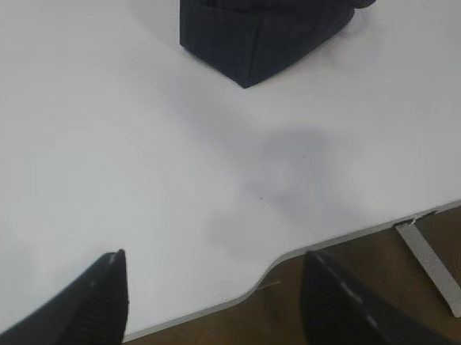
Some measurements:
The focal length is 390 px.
the lunch bag at [259, 36] left or right of hand:
right
Up/down (gripper camera) from the gripper axis to the lunch bag at [259, 36]:
up
the lunch bag at [259, 36] ahead of fingertips along the approach axis:
14.3 inches
